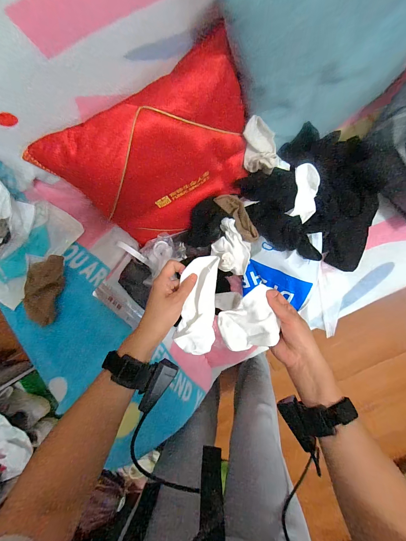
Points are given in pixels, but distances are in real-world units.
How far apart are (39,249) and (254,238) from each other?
0.437 m

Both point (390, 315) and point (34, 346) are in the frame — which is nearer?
point (34, 346)

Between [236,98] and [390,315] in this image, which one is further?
[390,315]

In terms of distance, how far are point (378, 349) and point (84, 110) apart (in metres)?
1.390

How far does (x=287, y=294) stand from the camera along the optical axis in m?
0.551

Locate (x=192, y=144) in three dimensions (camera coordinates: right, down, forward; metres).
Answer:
(-0.018, -0.219, 0.409)

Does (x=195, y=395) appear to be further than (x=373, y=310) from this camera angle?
No

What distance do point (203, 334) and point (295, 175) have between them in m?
0.361

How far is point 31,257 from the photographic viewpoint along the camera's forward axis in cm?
43.1

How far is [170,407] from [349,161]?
0.657 m

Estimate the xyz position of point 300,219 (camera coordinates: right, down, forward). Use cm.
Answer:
(20.7, -10.8, 50.1)

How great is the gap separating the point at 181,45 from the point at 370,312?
126.2 cm

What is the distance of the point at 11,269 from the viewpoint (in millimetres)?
429

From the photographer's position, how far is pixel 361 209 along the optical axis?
0.527m

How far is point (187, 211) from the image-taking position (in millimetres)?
535

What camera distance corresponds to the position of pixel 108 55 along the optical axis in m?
0.324

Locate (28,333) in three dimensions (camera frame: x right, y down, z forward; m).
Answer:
(-0.332, 0.120, 0.449)

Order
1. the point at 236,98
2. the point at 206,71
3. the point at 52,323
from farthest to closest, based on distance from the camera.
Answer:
the point at 52,323 → the point at 236,98 → the point at 206,71

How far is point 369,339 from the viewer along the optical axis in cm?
112.6

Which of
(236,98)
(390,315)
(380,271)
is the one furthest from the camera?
(390,315)

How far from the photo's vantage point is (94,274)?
19.32 inches

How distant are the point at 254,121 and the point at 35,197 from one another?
0.423 meters

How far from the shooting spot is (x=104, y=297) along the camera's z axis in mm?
459
